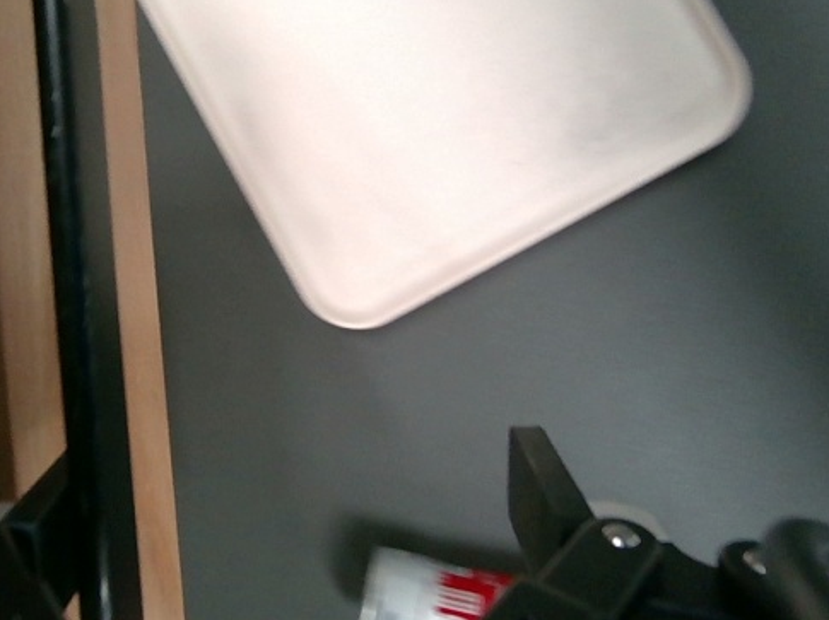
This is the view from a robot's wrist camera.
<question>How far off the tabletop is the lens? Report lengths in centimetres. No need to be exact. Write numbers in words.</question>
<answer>Thirty-eight centimetres</answer>
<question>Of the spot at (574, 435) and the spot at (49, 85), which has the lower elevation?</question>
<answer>The spot at (574, 435)</answer>
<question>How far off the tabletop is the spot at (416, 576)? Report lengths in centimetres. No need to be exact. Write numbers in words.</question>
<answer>Three centimetres</answer>
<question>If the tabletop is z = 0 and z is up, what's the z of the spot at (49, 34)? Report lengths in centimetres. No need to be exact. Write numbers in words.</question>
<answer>Twenty-seven centimetres</answer>
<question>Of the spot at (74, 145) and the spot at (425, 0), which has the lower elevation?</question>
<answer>The spot at (425, 0)</answer>
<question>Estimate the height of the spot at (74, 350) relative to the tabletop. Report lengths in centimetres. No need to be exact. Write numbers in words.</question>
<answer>Twenty-seven centimetres</answer>
